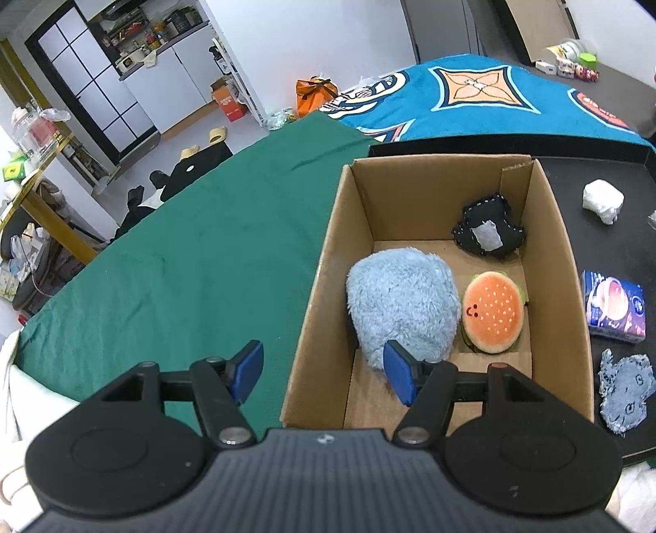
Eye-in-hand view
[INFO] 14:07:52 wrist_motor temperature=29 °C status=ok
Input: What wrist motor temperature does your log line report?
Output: 29 °C
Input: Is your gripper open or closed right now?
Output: My gripper is open, with its two blue-tipped fingers spread apart.
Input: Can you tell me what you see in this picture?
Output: I see my gripper in front of an open cardboard box holding a fluffy blue object, a burger-shaped toy and a black patch-like item, with green and blue fabric around it and a kitchen area in the background.
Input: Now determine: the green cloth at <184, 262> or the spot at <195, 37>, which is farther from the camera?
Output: Farther: the spot at <195, 37>
